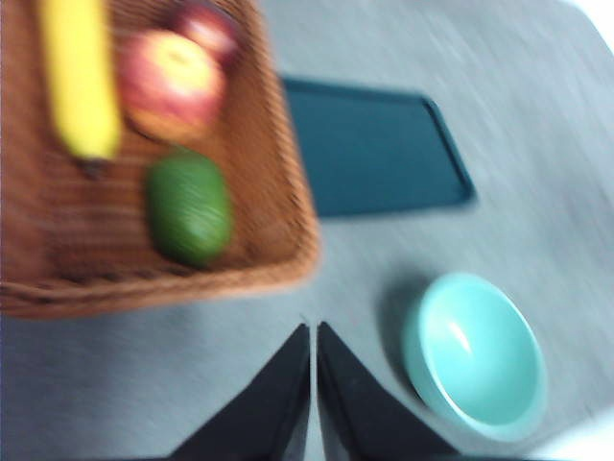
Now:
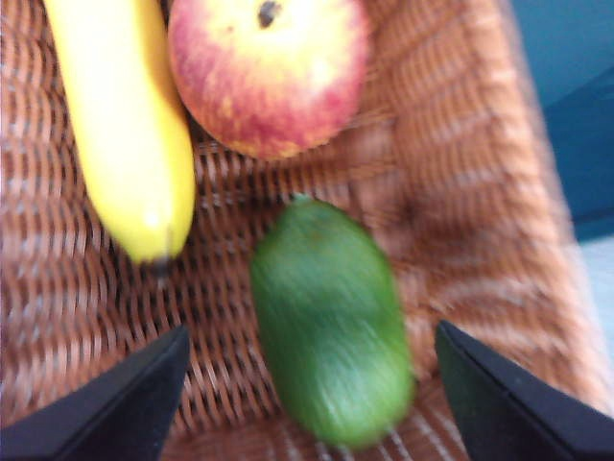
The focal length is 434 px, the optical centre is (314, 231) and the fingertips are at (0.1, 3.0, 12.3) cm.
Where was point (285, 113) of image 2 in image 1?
[183, 102]
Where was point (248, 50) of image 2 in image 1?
[171, 70]
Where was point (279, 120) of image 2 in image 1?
[180, 105]
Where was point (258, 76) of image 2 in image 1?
[173, 82]
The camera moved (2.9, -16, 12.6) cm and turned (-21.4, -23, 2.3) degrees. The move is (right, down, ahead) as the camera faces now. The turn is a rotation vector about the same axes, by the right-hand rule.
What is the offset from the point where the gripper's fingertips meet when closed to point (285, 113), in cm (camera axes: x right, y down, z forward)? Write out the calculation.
Match in image 1: (183, 102)
Lens distortion: small
With the camera's turn undone = (183, 102) rotated by (21.4, 23, -2.3) degrees = (346, -94)
Parallax in y = -94 - 113 = -207 px
Pixels from centre = -94 - 231 = -325 px
Depth = (focal length × move down - pixels from centre × move ahead) / parallax = (434 × (-16) - (-325) × 12.6) / (-207) = (-6944 - (-4095)) / (-207) = -2849 / (-207) = 13.8 cm
Right of the camera = (x - centre x) × depth / focal length = (285 - 314) × 13.8 / 434 = -0.9 cm
Down from the camera = (y - centre y) × depth / focal length = (113 - 231) × 13.8 / 434 = -3.8 cm
Offset = (right, down, depth) - fingertips = (-0.9, -3.8, 13.8) - (0.1, 3.0, 12.3) = (-1.0, -6.8, 1.5) cm
If I closed now, would that point be between the fingertips? no
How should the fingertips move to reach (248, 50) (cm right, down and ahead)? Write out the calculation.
Match in image 1: (171, 70)
Lens distortion: small
With the camera's turn undone = (171, 70) rotated by (21.4, 23, -2.3) degrees = (329, -135)
Parallax in y = -135 - 50 = -185 px
Pixels from centre = -135 - 231 = -366 px
Depth = (focal length × move down - pixels from centre × move ahead) / parallax = (434 × (-16) - (-366) × 12.6) / (-185) = (-6944 - (-4611.6)) / (-185) = -2332.4 / (-185) = 12.6 cm
Right of the camera = (x - centre x) × depth / focal length = (248 - 314) × 12.6 / 434 = -1.9 cm
Down from the camera = (y - centre y) × depth / focal length = (50 - 231) × 12.6 / 434 = -5.3 cm
Offset = (right, down, depth) - fingertips = (-1.9, -5.3, 12.6) - (0.1, 3.0, 12.3) = (-2.0, -8.3, 0.3) cm
If I closed now, would that point be between the fingertips? no
